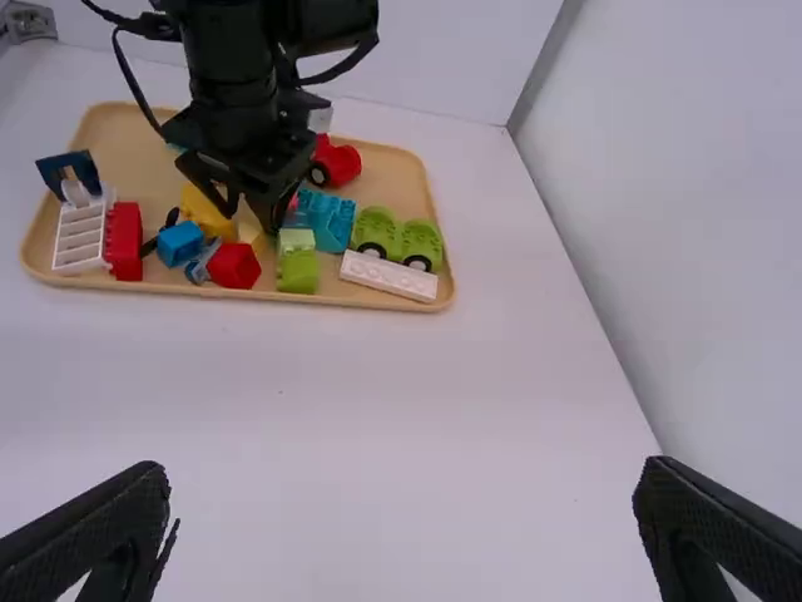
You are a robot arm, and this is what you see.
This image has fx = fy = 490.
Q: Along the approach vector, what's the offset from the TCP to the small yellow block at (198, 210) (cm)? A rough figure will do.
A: 36 centimetres
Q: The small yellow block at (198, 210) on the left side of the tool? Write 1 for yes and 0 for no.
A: 1
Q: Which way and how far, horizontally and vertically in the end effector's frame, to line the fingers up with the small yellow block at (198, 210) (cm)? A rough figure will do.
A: 19 centimetres left and 4 centimetres down
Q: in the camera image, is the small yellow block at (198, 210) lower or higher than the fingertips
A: higher
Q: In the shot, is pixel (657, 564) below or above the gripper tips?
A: below
